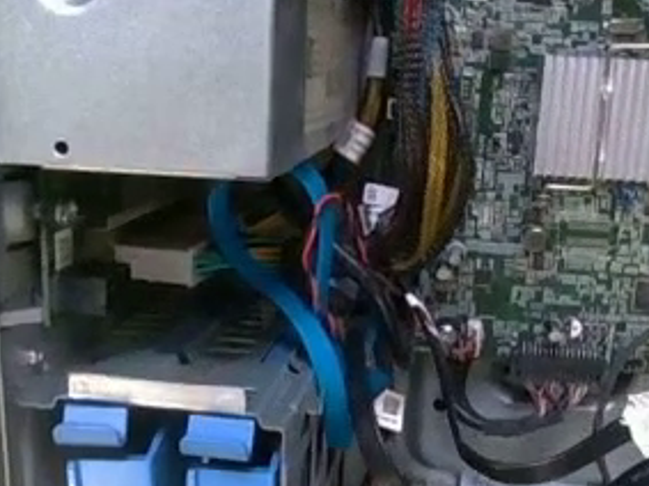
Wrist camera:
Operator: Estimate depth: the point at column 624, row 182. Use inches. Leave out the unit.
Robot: 12.5
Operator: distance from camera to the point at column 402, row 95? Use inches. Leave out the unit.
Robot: 9.8
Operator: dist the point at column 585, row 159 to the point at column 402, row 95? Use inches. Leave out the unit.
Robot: 3.7
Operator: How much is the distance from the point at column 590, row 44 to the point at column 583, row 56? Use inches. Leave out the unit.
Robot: 0.2
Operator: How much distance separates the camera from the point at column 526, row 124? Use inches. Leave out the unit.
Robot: 12.6
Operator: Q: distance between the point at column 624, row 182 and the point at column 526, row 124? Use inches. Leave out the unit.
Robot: 1.6
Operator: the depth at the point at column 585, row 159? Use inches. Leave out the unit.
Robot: 12.3
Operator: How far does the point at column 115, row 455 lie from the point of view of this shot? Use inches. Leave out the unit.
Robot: 8.7
